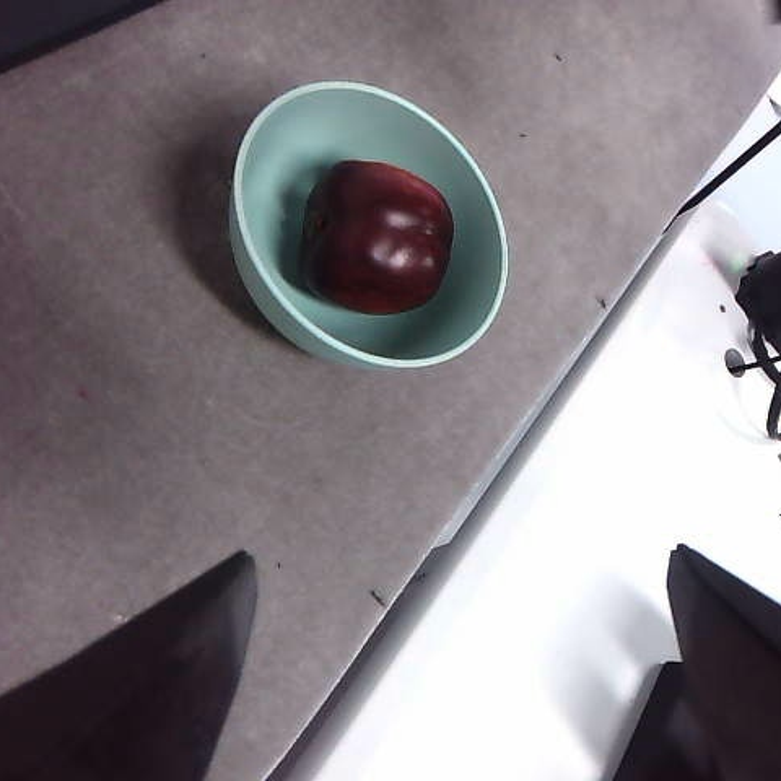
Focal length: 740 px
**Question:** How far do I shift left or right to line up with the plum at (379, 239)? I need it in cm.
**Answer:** Looks like 3.4 centimeters left.

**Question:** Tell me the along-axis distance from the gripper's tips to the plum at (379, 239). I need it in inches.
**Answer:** Approx. 7.4 inches.

